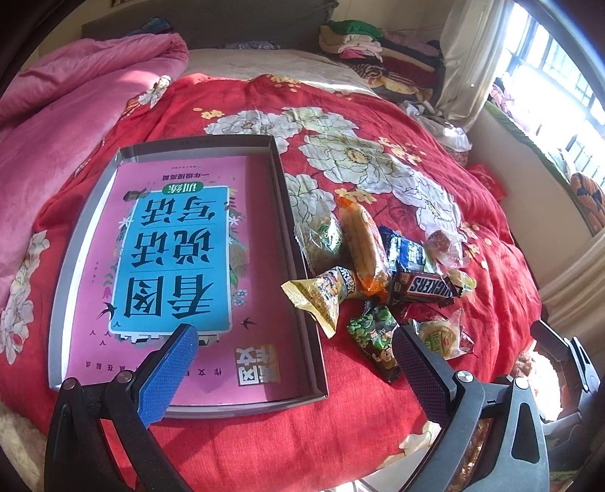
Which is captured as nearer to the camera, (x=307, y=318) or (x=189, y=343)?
(x=189, y=343)

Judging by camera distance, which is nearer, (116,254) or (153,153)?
(116,254)

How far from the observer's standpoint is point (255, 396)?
0.148m

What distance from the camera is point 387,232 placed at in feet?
0.764

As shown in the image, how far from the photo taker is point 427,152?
0.413 meters

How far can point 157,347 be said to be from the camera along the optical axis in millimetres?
151

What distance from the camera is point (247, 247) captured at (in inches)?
8.48

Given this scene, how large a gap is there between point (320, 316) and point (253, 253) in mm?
106

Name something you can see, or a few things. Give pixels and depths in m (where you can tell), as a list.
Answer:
- pink quilt (76,98)
- shallow grey box (264,265): 0.209 m
- green pea packet (373,335): 0.175 m
- orange packet (365,246): 0.192 m
- yellow packet (321,293): 0.136 m

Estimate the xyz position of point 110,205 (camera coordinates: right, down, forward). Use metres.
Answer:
(-0.224, -0.064, 0.208)

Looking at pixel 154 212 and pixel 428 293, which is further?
pixel 154 212

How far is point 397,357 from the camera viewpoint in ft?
0.329

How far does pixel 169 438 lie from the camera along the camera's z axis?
0.117m

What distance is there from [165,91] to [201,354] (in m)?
0.598

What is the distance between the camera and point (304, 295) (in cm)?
13.5

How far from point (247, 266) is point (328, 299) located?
3.74 inches

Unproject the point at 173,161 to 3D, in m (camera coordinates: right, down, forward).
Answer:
(-0.165, -0.129, 0.259)

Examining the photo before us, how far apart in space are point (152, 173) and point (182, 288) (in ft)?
0.562
